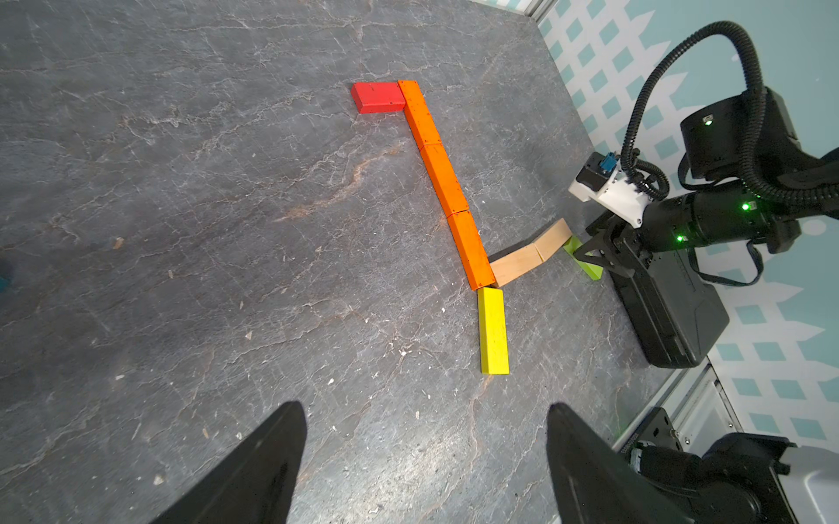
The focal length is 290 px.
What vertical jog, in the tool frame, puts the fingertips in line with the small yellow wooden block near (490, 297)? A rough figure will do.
Move the gripper 11cm down.
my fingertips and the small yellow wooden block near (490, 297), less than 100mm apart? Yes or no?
No
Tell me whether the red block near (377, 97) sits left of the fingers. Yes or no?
Yes
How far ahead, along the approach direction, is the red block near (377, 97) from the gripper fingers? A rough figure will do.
Estimated 33cm.
